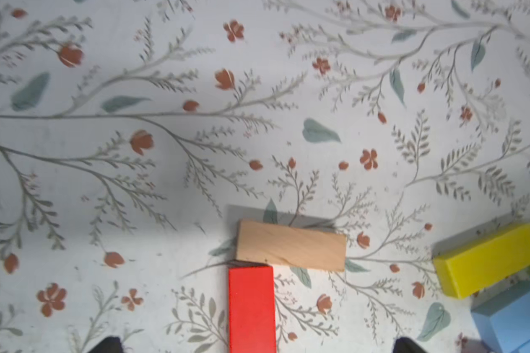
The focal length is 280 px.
In OpenGL-style texture coordinates with v = 0 at the bottom of the image, which has the greater v, the red block seen at <252, 320> or the tan block seen at <291, 251>?
the tan block
Scrolling through this picture from its upper end, which of the red block seen at <252, 320> or the tan block seen at <291, 251> do you come across first?
the tan block
